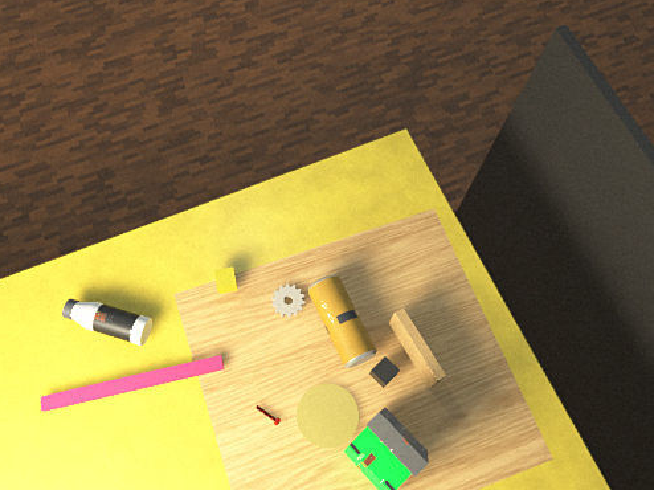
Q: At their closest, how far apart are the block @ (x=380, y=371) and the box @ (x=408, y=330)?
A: ~3.0 centimeters
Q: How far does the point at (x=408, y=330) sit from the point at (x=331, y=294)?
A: ~12.3 centimeters
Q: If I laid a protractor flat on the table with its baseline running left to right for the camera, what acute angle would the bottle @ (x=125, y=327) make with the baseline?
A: ~16 deg
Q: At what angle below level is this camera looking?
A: ~68 deg
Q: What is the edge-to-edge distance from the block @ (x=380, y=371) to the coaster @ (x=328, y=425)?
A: ~4.2 centimeters
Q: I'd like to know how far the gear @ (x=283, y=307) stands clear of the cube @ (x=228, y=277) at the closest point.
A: ~5.5 centimeters
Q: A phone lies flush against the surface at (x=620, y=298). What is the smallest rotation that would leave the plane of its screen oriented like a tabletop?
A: ~90 deg
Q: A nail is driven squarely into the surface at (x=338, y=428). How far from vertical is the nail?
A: ~0 deg
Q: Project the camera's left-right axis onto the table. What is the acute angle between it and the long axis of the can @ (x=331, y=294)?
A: ~64 deg
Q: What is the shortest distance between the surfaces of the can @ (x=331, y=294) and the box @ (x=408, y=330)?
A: ~4.2 centimeters
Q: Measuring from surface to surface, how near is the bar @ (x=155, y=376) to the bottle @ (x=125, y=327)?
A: ~4.0 centimeters
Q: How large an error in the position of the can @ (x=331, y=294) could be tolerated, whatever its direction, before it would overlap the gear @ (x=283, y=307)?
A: ~1.0 centimeters
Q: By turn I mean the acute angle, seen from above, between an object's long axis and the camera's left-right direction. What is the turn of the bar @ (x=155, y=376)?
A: ~14 deg
